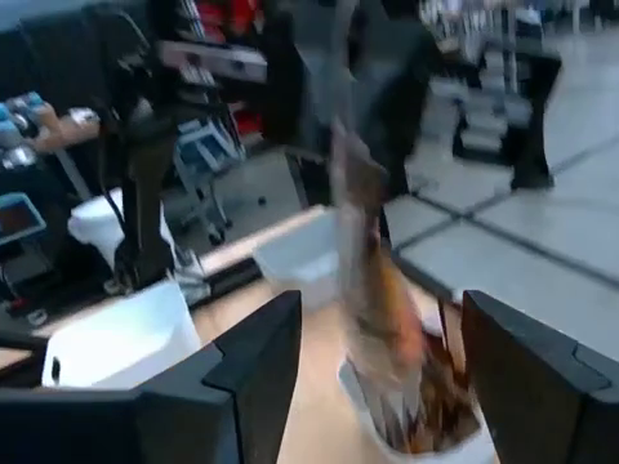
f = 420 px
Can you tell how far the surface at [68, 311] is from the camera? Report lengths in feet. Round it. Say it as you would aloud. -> Nine feet
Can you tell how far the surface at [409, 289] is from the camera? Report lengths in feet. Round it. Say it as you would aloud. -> Two feet
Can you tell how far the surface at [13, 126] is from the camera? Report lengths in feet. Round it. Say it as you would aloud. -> Eight feet
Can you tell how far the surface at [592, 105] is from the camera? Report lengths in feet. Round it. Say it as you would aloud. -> Eleven feet
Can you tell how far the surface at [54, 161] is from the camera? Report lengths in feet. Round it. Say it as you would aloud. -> Eight feet
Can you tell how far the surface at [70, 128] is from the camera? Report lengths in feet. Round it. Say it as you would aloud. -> Eight feet
